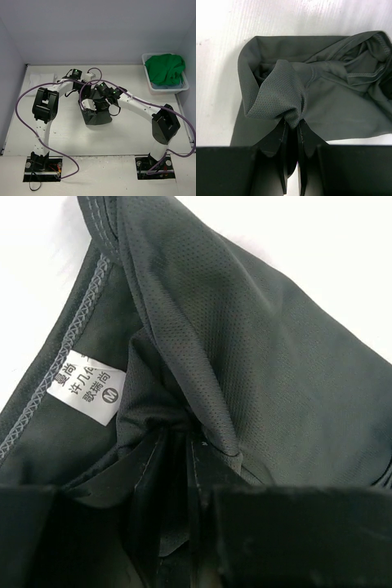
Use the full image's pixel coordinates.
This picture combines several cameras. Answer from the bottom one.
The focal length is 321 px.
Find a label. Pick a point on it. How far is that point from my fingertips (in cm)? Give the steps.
Where the fingertips would meet: at (175, 433), depth ≈ 14.9 cm
Label: at (85, 389), depth ≈ 13.5 cm
Ahead = object depth − fingertip depth = 13.5 − 14.9 = -1.4 cm
Right of the fingertips ≈ -3.8 cm
Down from the fingertips ≈ -2.0 cm
Distance = √(ahead² + right² + down²) = √((-1.4)² + (-3.8)² + (-2.0)²) = 4.5 cm
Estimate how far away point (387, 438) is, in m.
0.207
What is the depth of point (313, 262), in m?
0.161
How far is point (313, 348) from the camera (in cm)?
16.6
